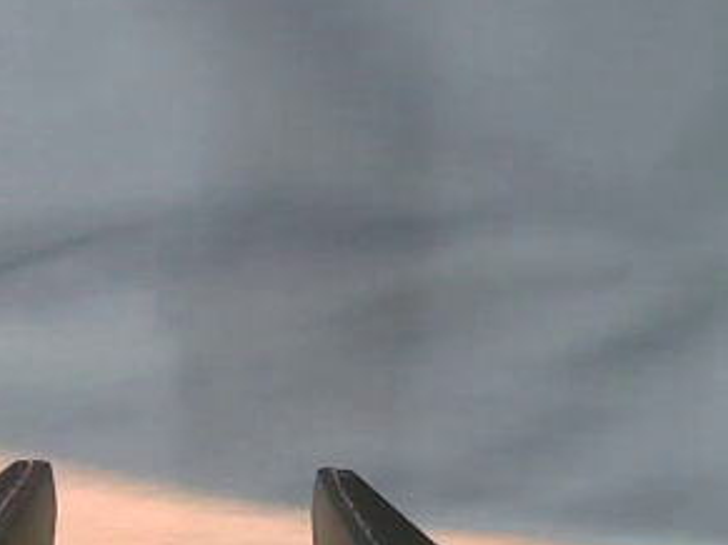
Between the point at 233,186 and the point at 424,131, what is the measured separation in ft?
0.130

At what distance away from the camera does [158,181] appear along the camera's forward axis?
0.205 meters

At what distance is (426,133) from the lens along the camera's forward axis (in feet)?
0.648

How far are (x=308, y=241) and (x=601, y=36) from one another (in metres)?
0.066

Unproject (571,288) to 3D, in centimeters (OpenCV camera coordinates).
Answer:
(3.9, 0.4, 20.0)

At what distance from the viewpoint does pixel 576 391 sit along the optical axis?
0.203 meters

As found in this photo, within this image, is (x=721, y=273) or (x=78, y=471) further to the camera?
(x=78, y=471)

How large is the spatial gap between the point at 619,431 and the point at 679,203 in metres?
0.045

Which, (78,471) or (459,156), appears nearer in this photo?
(459,156)

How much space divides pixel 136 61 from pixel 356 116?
0.047 meters

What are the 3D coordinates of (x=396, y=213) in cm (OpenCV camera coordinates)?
(0.6, -1.1, 20.1)

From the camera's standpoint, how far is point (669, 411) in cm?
20.2

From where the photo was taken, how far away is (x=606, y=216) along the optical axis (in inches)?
7.74

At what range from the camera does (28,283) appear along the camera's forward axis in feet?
0.697

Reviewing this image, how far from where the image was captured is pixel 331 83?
19.8cm

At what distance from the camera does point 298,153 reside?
201mm

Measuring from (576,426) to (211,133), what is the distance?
0.095 m

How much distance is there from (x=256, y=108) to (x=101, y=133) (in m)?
0.034

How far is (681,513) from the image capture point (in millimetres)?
205

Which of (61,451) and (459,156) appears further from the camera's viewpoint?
(61,451)

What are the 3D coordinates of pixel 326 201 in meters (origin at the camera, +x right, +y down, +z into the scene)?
(-0.008, -0.014, 0.202)
